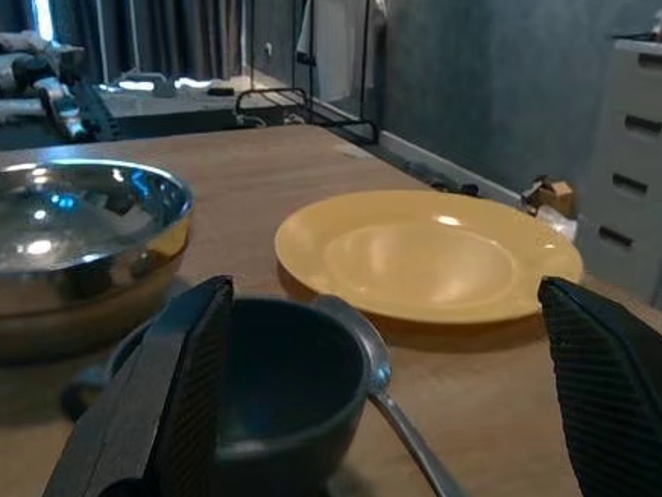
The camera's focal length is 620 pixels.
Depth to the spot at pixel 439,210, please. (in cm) 51.7
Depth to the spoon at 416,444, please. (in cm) 29.3
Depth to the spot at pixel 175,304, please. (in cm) 9.3
